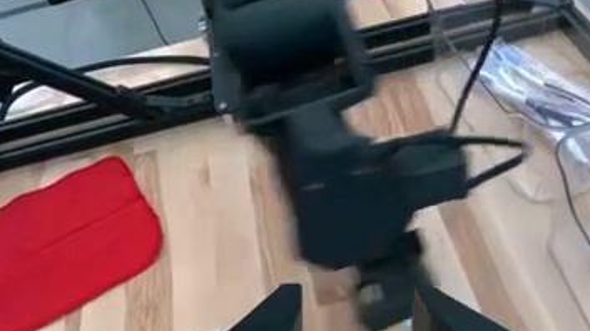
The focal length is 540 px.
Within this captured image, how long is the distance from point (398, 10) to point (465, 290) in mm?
431

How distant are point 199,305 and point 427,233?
8.66 inches

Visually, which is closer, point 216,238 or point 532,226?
point 532,226

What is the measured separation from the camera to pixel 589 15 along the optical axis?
63.2 centimetres

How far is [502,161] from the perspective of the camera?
1.739ft

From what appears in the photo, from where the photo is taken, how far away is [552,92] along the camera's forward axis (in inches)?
22.93

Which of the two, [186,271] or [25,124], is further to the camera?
[25,124]

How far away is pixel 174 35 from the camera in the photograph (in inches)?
87.44

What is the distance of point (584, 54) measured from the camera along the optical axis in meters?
0.618

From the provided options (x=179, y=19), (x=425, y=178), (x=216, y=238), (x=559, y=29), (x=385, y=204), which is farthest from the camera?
(x=179, y=19)

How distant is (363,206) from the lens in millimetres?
271

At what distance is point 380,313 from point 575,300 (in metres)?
0.200

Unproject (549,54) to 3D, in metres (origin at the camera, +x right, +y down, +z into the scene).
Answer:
(0.294, -0.127, 0.630)

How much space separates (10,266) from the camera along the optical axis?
562mm

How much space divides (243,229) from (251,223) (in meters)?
0.011

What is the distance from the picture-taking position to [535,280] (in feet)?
1.452

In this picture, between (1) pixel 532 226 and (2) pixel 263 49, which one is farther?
(1) pixel 532 226

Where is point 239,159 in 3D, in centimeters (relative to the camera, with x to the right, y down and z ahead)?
(-6.1, -0.5, 61.2)

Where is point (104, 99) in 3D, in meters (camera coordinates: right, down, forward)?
(-0.218, -0.074, 0.634)

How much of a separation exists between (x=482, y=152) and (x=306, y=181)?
1.137 feet

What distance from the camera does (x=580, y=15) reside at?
0.640 m

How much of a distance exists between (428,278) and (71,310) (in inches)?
13.86

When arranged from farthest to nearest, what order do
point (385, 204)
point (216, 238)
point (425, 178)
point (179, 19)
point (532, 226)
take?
1. point (179, 19)
2. point (216, 238)
3. point (532, 226)
4. point (425, 178)
5. point (385, 204)
